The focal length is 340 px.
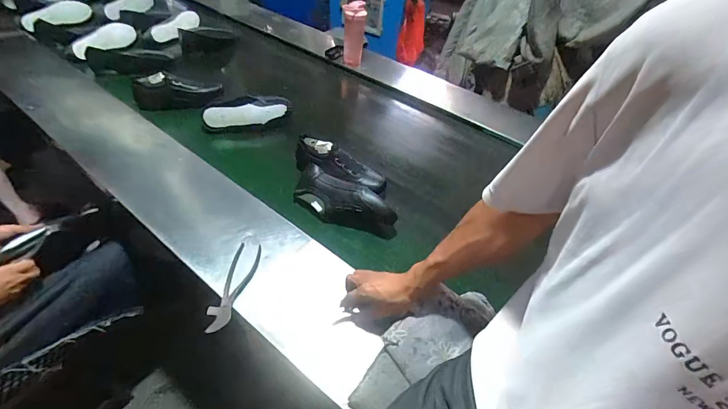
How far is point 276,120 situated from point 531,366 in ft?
3.374

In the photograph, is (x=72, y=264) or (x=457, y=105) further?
(x=457, y=105)

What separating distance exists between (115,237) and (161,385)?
59.1cm

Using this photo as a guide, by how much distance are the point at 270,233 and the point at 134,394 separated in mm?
876

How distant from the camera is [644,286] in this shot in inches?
8.44

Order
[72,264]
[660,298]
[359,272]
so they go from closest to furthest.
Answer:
[660,298] < [359,272] < [72,264]

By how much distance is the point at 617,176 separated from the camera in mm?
244

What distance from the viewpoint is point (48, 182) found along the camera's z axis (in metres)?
1.834

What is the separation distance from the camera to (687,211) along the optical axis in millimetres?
196

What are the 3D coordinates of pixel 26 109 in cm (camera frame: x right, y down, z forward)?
(-105.1, -29.5, 105.8)

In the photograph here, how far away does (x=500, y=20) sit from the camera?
1527 millimetres

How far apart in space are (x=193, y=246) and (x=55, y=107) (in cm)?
103.2

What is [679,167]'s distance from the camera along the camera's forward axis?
0.201 meters

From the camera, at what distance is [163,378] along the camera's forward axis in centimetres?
119.4

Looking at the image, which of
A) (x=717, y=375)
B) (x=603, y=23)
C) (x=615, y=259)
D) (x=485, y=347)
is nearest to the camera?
(x=717, y=375)

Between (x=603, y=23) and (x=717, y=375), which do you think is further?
(x=603, y=23)

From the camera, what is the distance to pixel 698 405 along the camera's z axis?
189 mm

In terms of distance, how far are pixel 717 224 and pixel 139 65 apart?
168.5 centimetres

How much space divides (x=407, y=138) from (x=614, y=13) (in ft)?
2.905

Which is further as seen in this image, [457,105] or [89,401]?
[457,105]

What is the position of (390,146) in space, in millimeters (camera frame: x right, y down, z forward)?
(99, -219, 1285)

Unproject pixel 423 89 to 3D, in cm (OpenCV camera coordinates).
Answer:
(26.1, -50.4, 148.8)

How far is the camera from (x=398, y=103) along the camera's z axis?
135.2 cm
